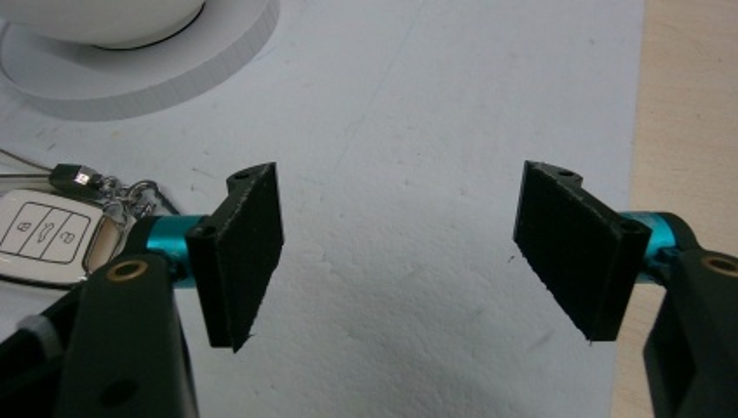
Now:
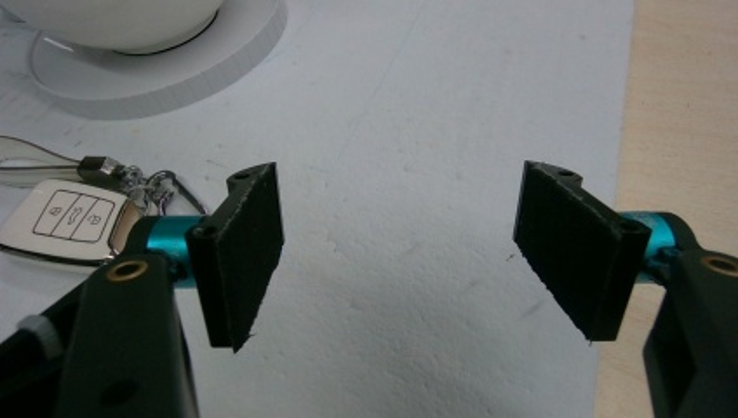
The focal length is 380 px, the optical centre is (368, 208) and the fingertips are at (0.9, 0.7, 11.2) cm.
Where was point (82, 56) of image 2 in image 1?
[57, 51]
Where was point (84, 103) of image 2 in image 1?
[58, 102]
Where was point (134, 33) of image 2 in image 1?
[114, 28]
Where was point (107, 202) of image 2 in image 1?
[82, 218]
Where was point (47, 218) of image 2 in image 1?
[15, 235]
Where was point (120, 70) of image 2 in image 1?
[99, 67]
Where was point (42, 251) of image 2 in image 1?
[9, 272]
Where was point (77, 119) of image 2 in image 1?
[50, 119]
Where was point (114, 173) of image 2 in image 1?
[91, 183]
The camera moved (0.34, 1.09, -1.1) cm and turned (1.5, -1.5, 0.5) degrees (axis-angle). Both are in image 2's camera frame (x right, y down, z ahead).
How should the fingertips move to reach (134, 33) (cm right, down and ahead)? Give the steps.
Same point in image 1: (114, 28)
Lens distortion: small
Corrected for the turn = (114, 28) rotated by (-1.5, 1.5, -0.5) degrees = (130, 45)
Parallax in y = 45 - 33 = 12 px
Pixels from centre = 45 - 208 = -163 px
Depth = (focal length × move down - pixels from centre × move ahead) / parallax = (380 × 1.09 - (-163) × (-1.1)) / 12 = (414.2 - 179.3) / 12 = 234.9 / 12 = 19.6 cm
Right of the camera = (x - centre x) × depth / focal length = (134 - 368) × 19.6 / 380 = -12.1 cm
Down from the camera = (y - centre y) × depth / focal length = (33 - 208) × 19.6 / 380 = -9.0 cm
From the fingertips = (right, down, depth) - fingertips = (-12.1, -9.0, 19.6) - (0.9, 0.7, 11.2) = (-13.0, -9.7, 8.4) cm
Between the fingers? no
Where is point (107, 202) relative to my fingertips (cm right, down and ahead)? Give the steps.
Same point in image 1: (82, 218)
Lens distortion: small
Corrected for the turn = (82, 218) rotated by (-1.5, 1.5, -0.5) degrees = (97, 230)
Parallax in y = 230 - 202 = 28 px
Pixels from centre = 230 - 208 = 22 px
Depth = (focal length × move down - pixels from centre × move ahead) / parallax = (380 × 1.09 - 22 × (-1.1)) / 28 = (414.2 - (-24.2)) / 28 = 438.4 / 28 = 15.7 cm
Right of the camera ≈ -11.0 cm
Down from the camera ≈ -0.2 cm
From the fingertips = (right, down, depth) - fingertips = (-11.0, -0.2, 15.7) - (0.9, 0.7, 11.2) = (-11.9, -0.9, 4.5) cm
Between the fingers? no
